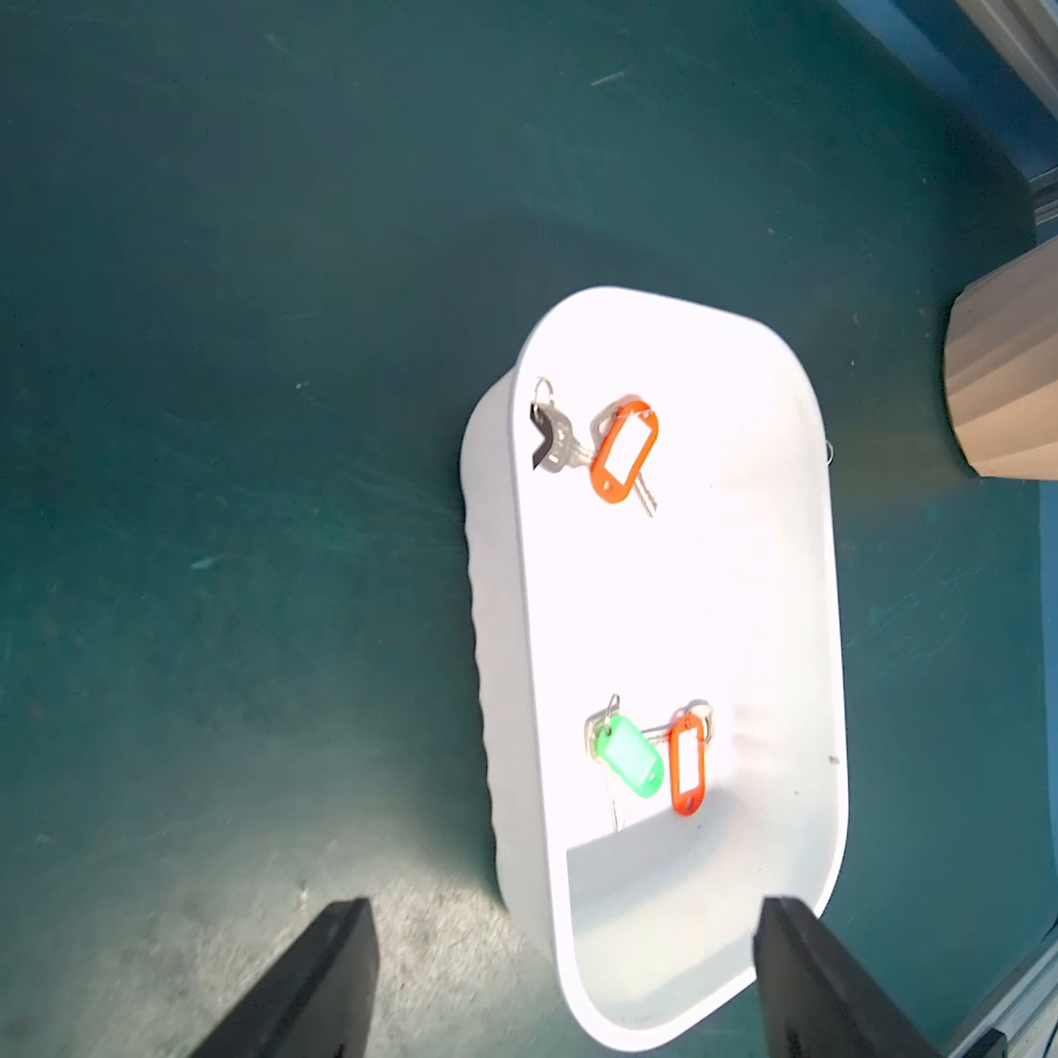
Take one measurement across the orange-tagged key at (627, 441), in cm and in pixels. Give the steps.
Real size ~ 4.6 cm
Edges: (603, 499), (644, 402)
Size in pixels = sqrt((644 - 603)**2 + (499 - 402)**2) = 105 px
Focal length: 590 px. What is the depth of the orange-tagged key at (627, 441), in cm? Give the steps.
Depth = focal length * real size / size in pixels = 590 * 4.6 / 105 = 25.8 cm
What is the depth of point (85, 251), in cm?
16.8
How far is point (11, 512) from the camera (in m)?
0.16
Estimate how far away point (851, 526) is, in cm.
38.7
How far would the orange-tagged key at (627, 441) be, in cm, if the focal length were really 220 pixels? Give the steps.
Depth = focal length * real size / size in pixels = 220 * 4.6 / 105 = 9.6 cm
